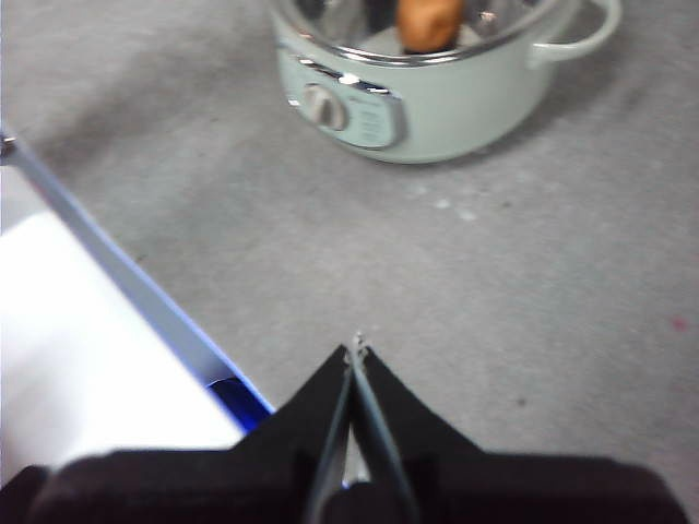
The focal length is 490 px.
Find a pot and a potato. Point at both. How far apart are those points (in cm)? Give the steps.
Pot: pixel (437, 104), depth ≈ 35.9 cm
Potato: pixel (428, 24), depth ≈ 39.3 cm
Offset in the image plane ≈ 7.4 cm
Depth offset = 39.3 - 35.9 = 3.4 cm
Distance = √(offset in the image plane² + depth offset²) = √(7.4² + 3.4²) = 8.1 cm
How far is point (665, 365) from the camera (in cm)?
36.0
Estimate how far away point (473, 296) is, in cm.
39.8
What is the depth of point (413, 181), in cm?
44.6
